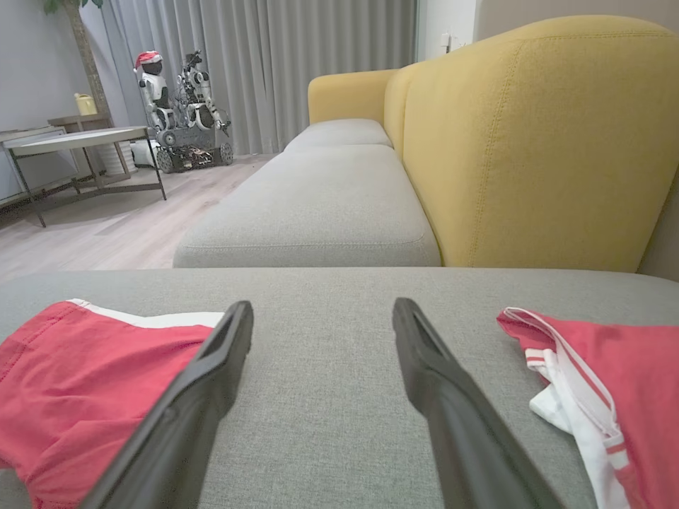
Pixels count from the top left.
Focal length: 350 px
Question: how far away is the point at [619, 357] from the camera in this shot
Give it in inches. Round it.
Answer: 10 inches from the camera.

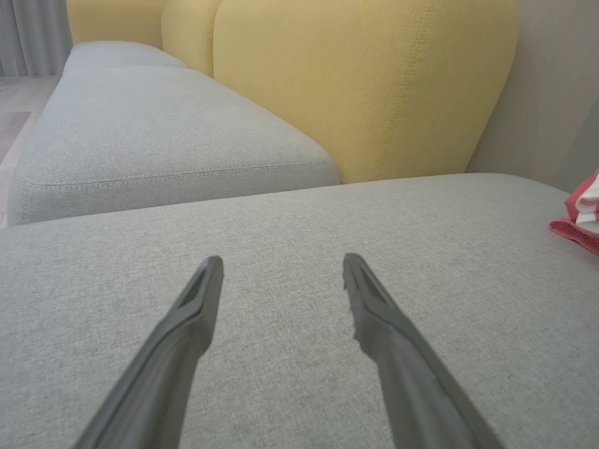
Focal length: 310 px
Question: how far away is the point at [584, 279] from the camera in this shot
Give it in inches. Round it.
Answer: 11 inches from the camera.

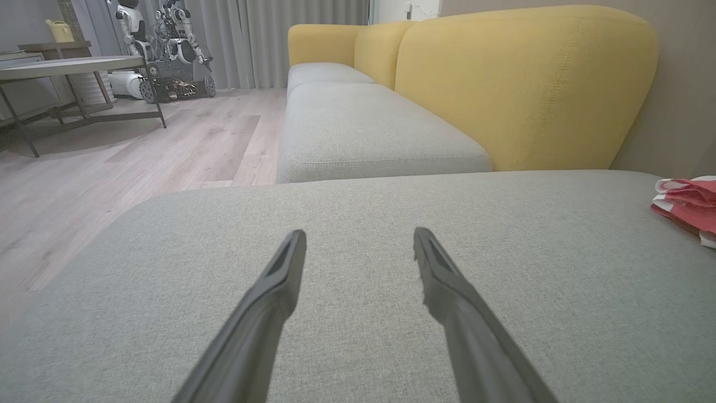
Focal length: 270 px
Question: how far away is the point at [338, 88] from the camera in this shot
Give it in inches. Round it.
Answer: 49 inches from the camera.

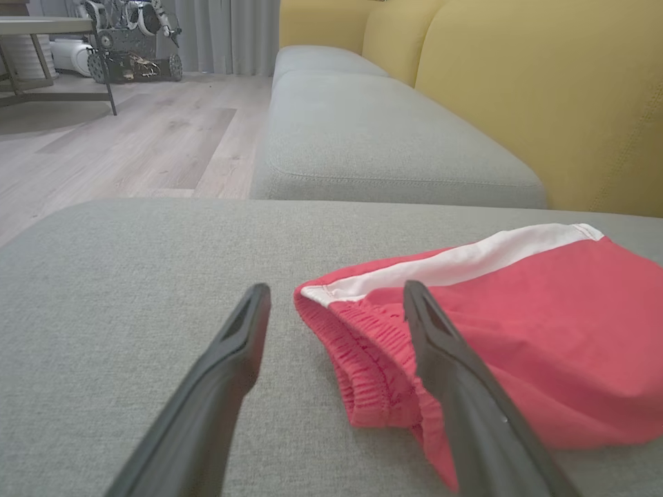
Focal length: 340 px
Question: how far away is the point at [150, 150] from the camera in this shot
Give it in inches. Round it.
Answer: 59 inches from the camera.

